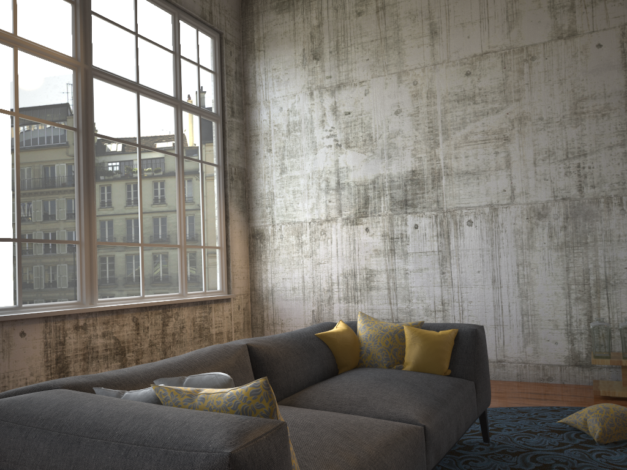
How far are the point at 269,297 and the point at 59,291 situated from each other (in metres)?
2.88

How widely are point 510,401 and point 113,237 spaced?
159 inches

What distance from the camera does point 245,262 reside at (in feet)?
23.6

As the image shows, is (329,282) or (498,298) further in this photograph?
(329,282)

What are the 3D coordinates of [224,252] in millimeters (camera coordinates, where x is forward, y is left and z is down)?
(6838, 1123, -1)

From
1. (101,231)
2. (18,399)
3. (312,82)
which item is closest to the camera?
(18,399)

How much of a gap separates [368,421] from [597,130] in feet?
14.4

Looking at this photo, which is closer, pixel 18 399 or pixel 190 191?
pixel 18 399

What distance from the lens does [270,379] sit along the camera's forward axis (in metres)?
2.99

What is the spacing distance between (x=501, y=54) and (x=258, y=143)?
3.15 meters

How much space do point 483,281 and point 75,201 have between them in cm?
418

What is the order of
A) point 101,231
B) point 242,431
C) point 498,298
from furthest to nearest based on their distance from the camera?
point 498,298
point 101,231
point 242,431

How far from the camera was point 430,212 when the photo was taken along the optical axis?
6.13m

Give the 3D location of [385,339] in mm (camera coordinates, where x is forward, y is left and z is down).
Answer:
(3565, -473, 571)

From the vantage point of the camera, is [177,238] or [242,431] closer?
[242,431]

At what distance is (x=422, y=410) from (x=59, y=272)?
3.51m

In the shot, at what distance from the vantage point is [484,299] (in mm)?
5847

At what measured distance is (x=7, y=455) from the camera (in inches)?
64.2

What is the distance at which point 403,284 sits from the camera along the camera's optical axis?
247 inches

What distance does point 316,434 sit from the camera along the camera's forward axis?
2.15 m

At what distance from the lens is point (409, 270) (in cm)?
624

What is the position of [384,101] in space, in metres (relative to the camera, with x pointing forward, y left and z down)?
(6.40, -0.83, -1.78)

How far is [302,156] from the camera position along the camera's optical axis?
6.90m
